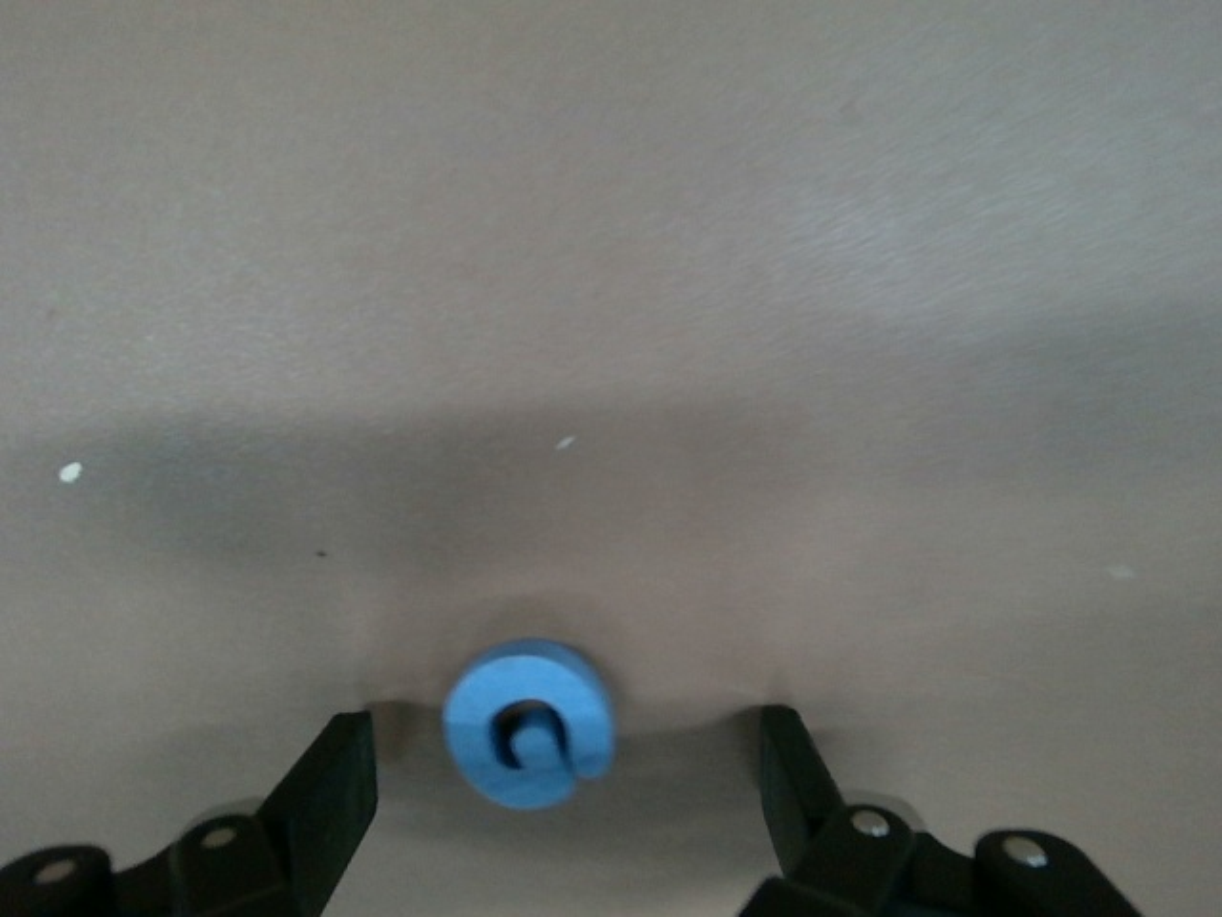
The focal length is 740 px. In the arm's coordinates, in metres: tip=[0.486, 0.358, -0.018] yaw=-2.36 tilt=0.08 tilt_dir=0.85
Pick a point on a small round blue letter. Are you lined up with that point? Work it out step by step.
Small round blue letter: pixel (529, 725)
Going straight down, the gripper lands at: (566, 730)
Offset right in the picture ≈ -0.004 m
Offset up in the picture ≈ 0.011 m
Picture right, in the arm's axes = (cos(yaw), sin(yaw)) = (cos(-2.36), sin(-2.36)) = (-0.710, -0.704)
Picture up, in the arm's axes = (-sin(yaw), cos(yaw)) = (0.704, -0.710)
Move = offset right × picture right + offset up × picture up = -0.004 × (-0.710, -0.704) + 0.011 × (0.704, -0.710) = (0.011, -0.005) m
Goal = tip + move = (0.486, 0.358) + (0.011, -0.005) = (0.497, 0.353) m
Length of the move = √(0.011² + (-0.005)²) = 0.012 m
Lined up (within 0.02 m)? 0.012 < 0.02, so yes
